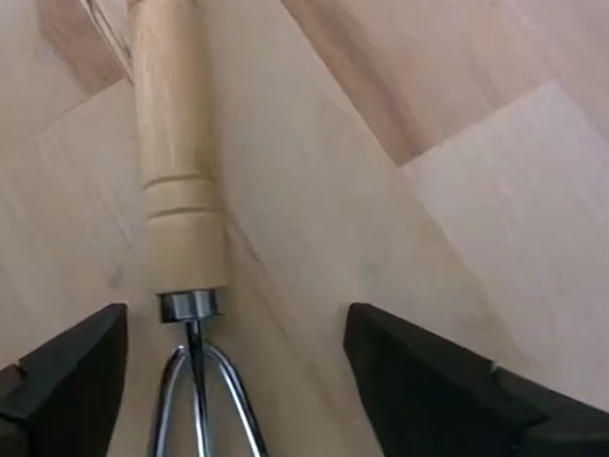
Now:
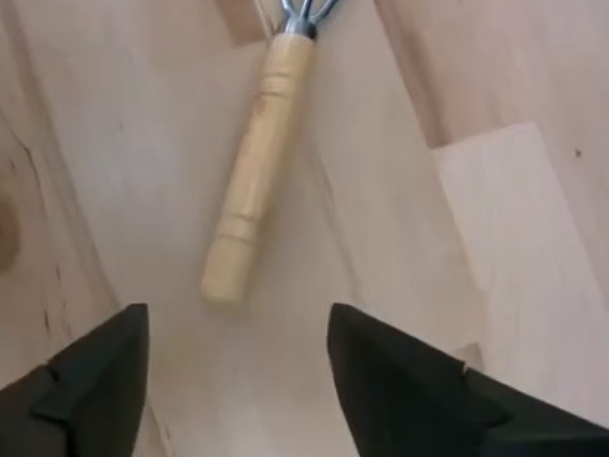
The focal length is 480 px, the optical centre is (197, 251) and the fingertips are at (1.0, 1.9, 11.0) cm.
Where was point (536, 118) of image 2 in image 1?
[557, 76]
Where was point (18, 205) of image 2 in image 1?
out of view
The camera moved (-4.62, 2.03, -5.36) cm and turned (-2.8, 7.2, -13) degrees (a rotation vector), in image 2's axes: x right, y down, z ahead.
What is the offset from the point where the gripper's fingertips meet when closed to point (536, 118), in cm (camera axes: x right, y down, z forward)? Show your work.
Same point in image 1: (557, 76)
Lens distortion: small
Corrected for the turn = (557, 76) rotated by (2.8, -7.2, 13) degrees = (504, 139)
Disparity in x = 504 - 536 = -32 px
Pixels from centre = 504 - 197 = 307 px
Depth = (focal length · move right - pixels from centre · move ahead) / disparity = (480 · (-4.62) - 307 · (-5.36)) / (-32) = (-2217.6 - (-1645.52)) / (-32) = -572.08 / (-32) = 17.9 cm
Right of the camera = (x - centre x) · depth / focal length = (536 - 197) · 17.9 / 480 = 12.6 cm
Down from the camera = (y - centre y) · depth / focal length = (118 - 251) · 17.9 / 480 = -5.0 cm
Offset = (right, down, depth) - fingertips = (12.6, -5.0, 17.9) - (1.0, 1.9, 11.0) = (11.6, -6.9, 6.9) cm
Between the fingers? no
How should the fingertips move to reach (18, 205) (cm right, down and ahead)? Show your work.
Same point in image 1: out of view, so can't triangulate
Depth by eye ≈ 16.0 cm
Right of the camera = (x - centre x) · depth / focal length = (18 - 197) · 16.0 / 480 = -6.0 cm
Down from the camera = (y - centre y) · depth / focal length = (205 - 251) · 16.0 / 480 = -1.5 cm
Offset = (right, down, depth) - fingertips = (-6.0, -1.5, 16.0) - (1.0, 1.9, 11.0) = (-7.0, -3.4, 5.0) cm
Between the fingers? no
